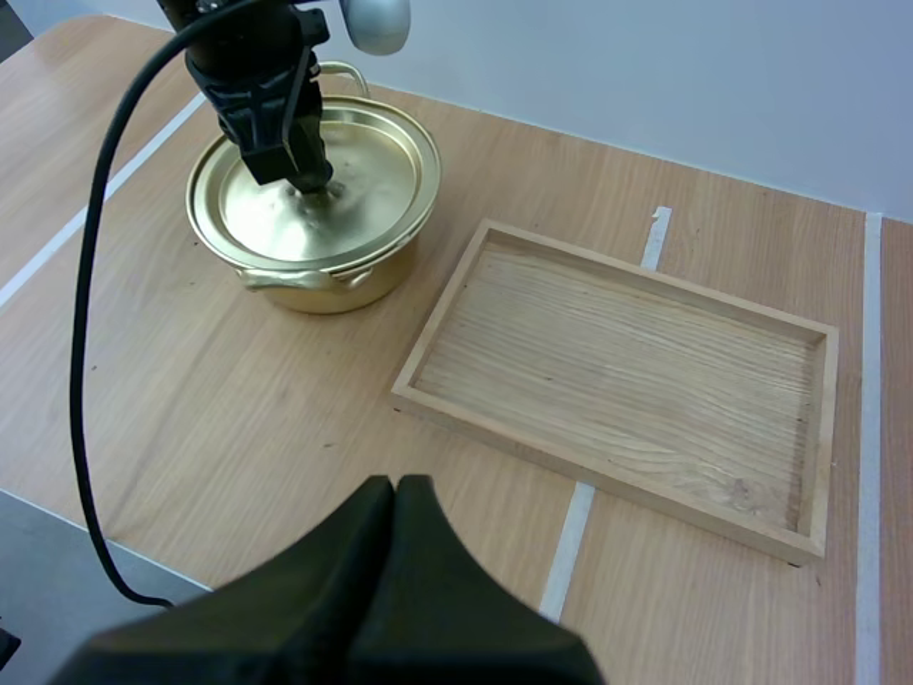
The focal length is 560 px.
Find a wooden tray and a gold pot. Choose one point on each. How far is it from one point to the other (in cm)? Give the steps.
Wooden tray: pixel (664, 391), depth ≈ 36.7 cm
Gold pot: pixel (328, 250), depth ≈ 34.5 cm
Offset across the image ≈ 23.5 cm
Depth offset = 36.7 - 34.5 = 2.2 cm
Distance = √(offset across the image² + depth offset²) = √(23.5² + 2.2²) = 23.6 cm
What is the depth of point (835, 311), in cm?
41.0
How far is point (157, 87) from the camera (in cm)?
54.3
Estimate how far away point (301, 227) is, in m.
0.353
